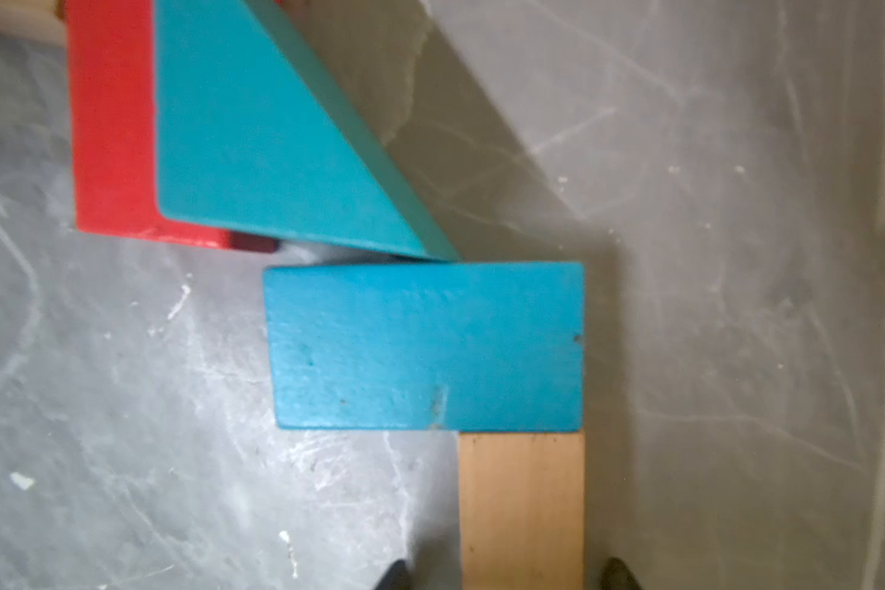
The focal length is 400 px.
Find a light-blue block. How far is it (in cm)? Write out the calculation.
Location: (404, 346)
Opposite edges: (270, 347), (583, 347)
Size in pixels = 583 − 270 = 313 px
Actual size ≈ 5.6 cm
Distance = focal length × actual size / size in pixels = 400 × 5.6 / 313 = 7.2 cm
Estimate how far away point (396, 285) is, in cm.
7.1
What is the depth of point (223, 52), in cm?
6.2
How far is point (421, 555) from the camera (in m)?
0.096
